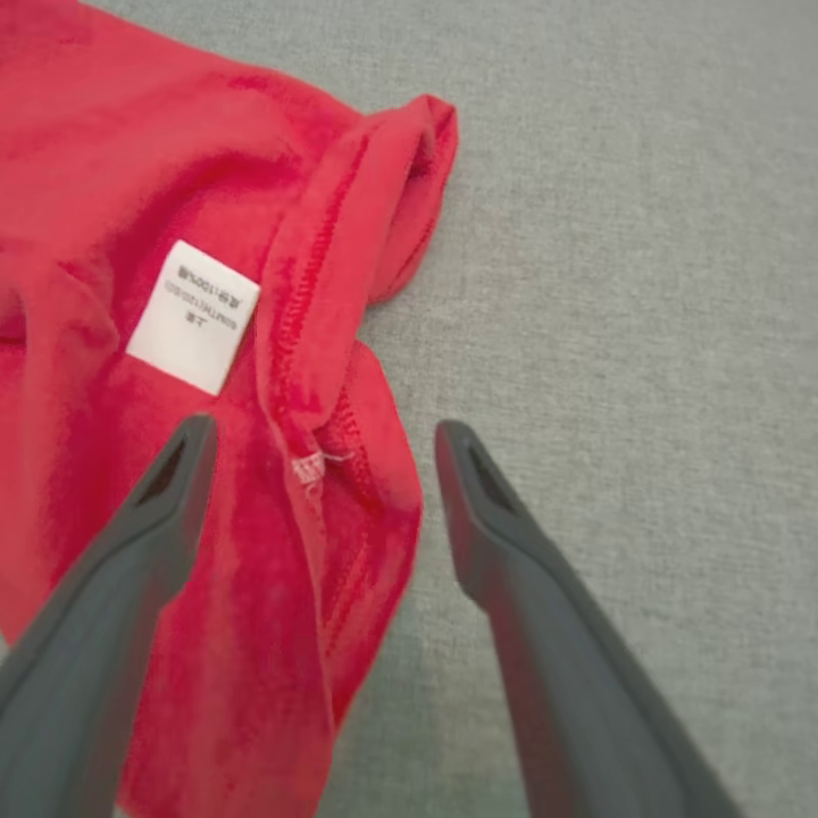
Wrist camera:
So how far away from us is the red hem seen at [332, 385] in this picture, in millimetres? It's roughly 135 mm from the lens.
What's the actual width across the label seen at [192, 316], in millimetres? Approximately 25 mm.
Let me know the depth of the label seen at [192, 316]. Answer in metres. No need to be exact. Approximately 0.14 m.
